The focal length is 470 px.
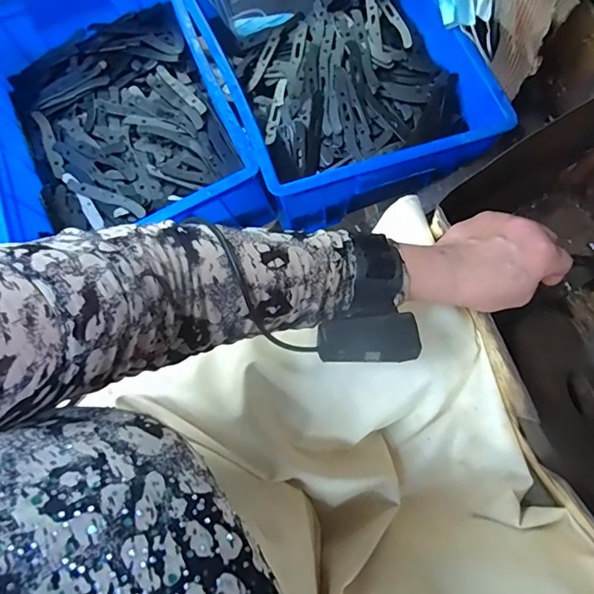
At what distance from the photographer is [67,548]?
19.0 centimetres

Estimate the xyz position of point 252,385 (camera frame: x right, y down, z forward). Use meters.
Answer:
(-0.035, 0.073, 0.405)

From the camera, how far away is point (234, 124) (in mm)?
561

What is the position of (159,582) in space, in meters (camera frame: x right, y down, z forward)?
(-0.054, 0.115, 0.203)

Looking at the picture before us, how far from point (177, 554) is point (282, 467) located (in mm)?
198

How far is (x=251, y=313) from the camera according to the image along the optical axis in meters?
0.309

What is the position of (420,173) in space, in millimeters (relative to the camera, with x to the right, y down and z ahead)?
(157, -155, 566)

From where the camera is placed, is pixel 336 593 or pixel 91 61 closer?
pixel 336 593

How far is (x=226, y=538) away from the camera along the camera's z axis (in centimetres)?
22.8

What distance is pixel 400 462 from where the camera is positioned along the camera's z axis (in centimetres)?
50.0

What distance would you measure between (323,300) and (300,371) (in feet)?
0.337

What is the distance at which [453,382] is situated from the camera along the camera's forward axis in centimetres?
43.7

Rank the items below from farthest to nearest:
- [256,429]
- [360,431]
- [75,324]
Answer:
[360,431] > [256,429] > [75,324]

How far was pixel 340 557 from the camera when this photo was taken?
428mm

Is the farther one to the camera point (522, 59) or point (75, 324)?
point (522, 59)

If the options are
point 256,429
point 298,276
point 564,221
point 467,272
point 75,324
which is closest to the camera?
point 75,324

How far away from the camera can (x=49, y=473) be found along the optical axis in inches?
7.99

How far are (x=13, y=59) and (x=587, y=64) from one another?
784 mm

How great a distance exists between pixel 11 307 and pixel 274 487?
27.1cm

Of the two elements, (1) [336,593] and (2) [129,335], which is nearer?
(2) [129,335]

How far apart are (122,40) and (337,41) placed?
0.328 m

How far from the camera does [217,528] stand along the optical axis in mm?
228

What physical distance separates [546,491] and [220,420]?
0.326m
